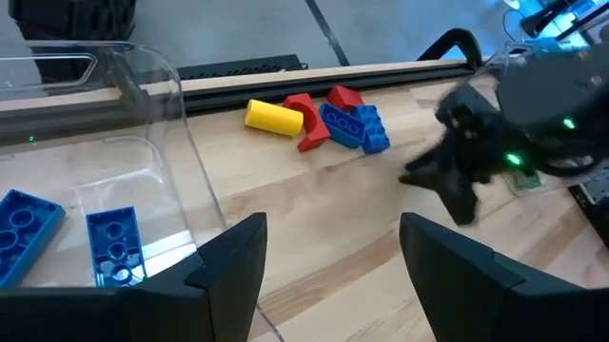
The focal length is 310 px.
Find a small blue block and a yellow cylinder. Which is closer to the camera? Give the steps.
Small blue block: at (345, 127), depth ≈ 38.3 cm
Yellow cylinder: at (271, 118), depth ≈ 33.7 cm
Compare the depths: 33.7 < 38.3
Closer: yellow cylinder
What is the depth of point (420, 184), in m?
0.380
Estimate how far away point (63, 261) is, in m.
0.230
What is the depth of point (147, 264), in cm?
25.3
